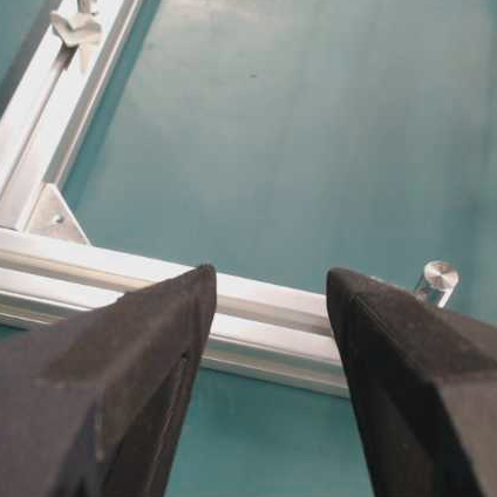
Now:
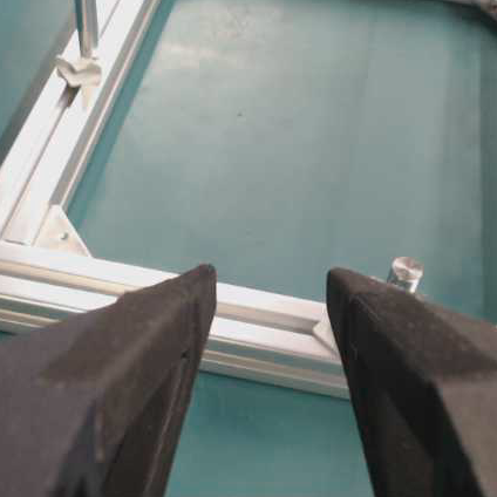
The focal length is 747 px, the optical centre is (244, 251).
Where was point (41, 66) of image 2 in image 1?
[36, 19]
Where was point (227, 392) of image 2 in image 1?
[237, 393]
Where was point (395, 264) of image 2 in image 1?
[427, 269]
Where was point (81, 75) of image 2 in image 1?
[79, 33]
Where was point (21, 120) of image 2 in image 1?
[14, 81]
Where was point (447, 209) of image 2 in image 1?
[479, 186]
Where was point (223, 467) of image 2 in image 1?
[232, 478]
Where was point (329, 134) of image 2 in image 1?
[352, 99]
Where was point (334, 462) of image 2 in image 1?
[352, 473]
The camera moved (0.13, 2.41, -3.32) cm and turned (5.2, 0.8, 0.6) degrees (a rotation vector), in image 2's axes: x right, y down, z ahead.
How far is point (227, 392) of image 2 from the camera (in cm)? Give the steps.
Match in image 1: (237, 393)
Lens distortion: small
With the camera's turn undone = (237, 393) rotated by (-5.2, -0.8, -0.6) degrees = (228, 465)
Shift in y = 465 − 392 = 73 px
Pixels from centre = 465 − 251 = 214 px
Depth = (focal length × move down − pixels from centre × move ahead) ÷ shift = (747 × 2.41 − 214 × (-3.32)) ÷ 73 = (1800.27 − (-710.48)) ÷ 73 = 2510.75 ÷ 73 = 34.4 cm
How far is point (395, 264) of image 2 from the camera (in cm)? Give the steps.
Match in image 1: (427, 269)
Lens distortion: small
With the camera's turn undone = (427, 269) rotated by (-5.2, -0.8, -0.6) degrees = (418, 335)
Shift in y = 335 − 264 = 71 px
Pixels from centre = 335 − 251 = 84 px
Depth = (focal length × move down − pixels from centre × move ahead) ÷ shift = (747 × 2.41 − 84 × (-3.32)) ÷ 71 = (1800.27 − (-278.88)) ÷ 71 = 2079.15 ÷ 71 = 29.3 cm
